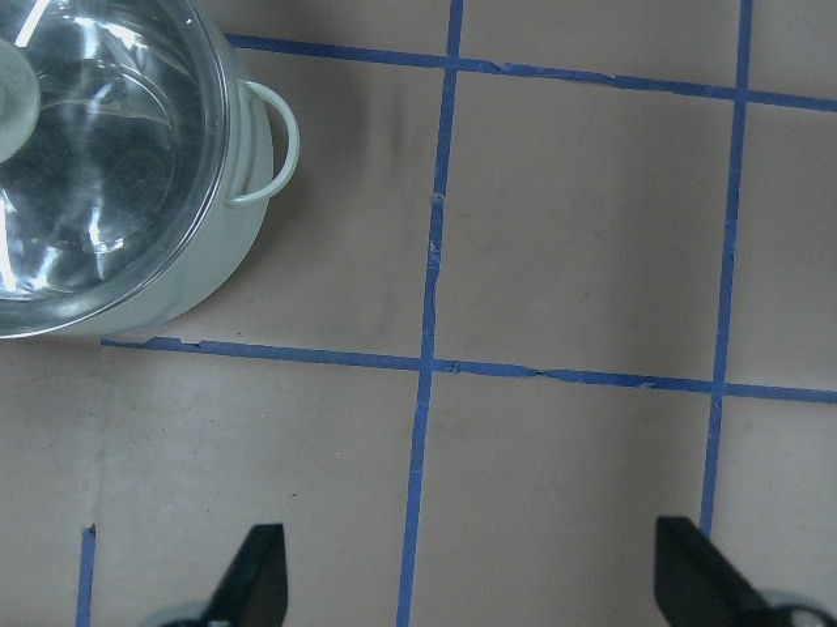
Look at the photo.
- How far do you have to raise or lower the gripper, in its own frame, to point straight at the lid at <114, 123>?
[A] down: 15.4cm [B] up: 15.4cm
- [B]
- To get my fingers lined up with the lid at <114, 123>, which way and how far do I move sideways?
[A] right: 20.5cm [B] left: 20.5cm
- [B]
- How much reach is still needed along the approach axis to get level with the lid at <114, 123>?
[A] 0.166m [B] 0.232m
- [B]
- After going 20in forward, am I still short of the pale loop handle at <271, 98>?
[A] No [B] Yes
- [A]
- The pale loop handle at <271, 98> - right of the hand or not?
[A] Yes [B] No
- [B]
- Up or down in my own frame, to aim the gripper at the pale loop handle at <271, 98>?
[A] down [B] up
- [B]
